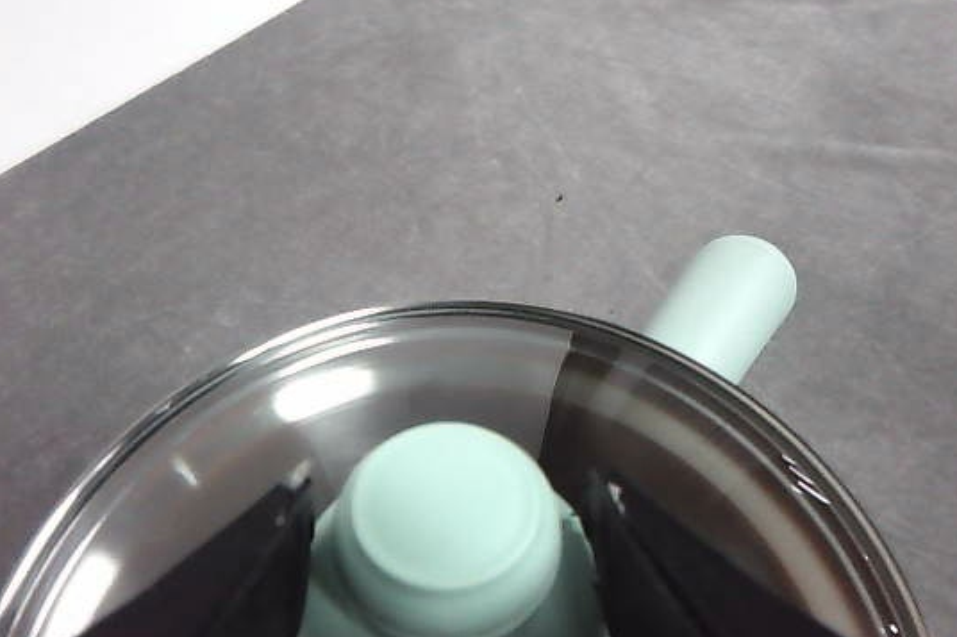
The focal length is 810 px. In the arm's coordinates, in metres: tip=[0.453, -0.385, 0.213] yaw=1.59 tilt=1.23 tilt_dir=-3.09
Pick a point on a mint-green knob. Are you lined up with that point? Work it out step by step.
Mint-green knob: pixel (449, 557)
Where the gripper would land, going straight down: (459, 495)
Offset right in the picture: about 0.000 m
Offset up in the picture: about -0.017 m
Picture right, in the arm's axes = (cos(yaw), sin(yaw)) = (cos(1.59), sin(1.59)) = (-0.019, 1.000)
Picture up, in the arm's axes = (-sin(yaw), cos(yaw)) = (-1.000, -0.019)
Move = offset right * picture right + offset up * picture up = 0.000 * (-0.019, 1.000) + (-0.017) * (-1.000, -0.019) = (0.017, 0.000) m
New position = tip + move = (0.453, -0.385) + (0.017, 0.000) = (0.470, -0.385) m
Length of the move = sqrt(0.017^2 + 0.000^2) = 0.017 m
Lined up (within 0.02 m)? 0.017 < 0.02, so yes
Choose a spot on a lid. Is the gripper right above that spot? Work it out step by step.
Lid: pixel (457, 409)
Where the gripper would land, going straight down: (459, 495)
Offset right in the picture: about -0.003 m
Offset up in the picture: about 0.057 m
Picture right, in the arm's axes = (cos(yaw), sin(yaw)) = (cos(1.59), sin(1.59)) = (-0.019, 1.000)
Picture up, in the arm's axes = (-sin(yaw), cos(yaw)) = (-1.000, -0.019)
Move = offset right * picture right + offset up * picture up = -0.003 * (-0.019, 1.000) + 0.057 * (-1.000, -0.019) = (-0.057, -0.004) m
New position = tip + move = (0.453, -0.385) + (-0.057, -0.004) = (0.396, -0.389) m
Length of the move = sqrt((-0.057)^2 + (-0.004)^2) = 0.057 m
Lined up (within 0.02 m)? 0.057 >= 0.02, so no
